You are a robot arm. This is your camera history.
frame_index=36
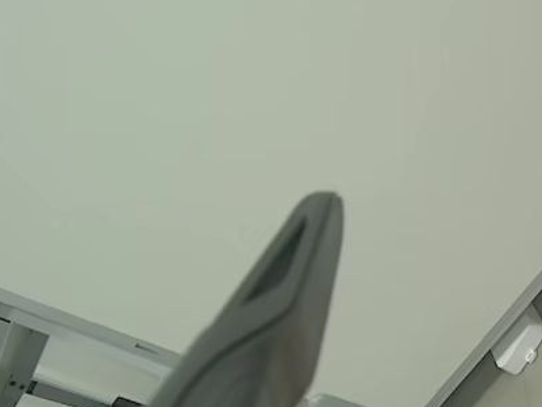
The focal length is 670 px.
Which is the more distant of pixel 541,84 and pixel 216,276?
pixel 216,276

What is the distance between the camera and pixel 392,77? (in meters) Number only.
0.741

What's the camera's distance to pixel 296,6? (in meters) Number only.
0.717

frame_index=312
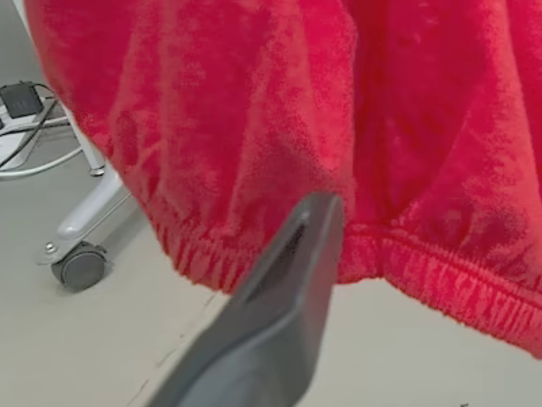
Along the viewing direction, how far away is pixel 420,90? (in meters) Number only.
0.139

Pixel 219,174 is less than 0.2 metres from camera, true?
yep

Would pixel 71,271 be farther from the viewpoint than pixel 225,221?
yep

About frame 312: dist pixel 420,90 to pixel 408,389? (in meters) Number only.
0.587

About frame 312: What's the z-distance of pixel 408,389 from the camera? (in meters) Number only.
0.675

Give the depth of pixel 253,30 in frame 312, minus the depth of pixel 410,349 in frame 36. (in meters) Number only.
-0.838

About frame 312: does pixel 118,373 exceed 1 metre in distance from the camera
nope

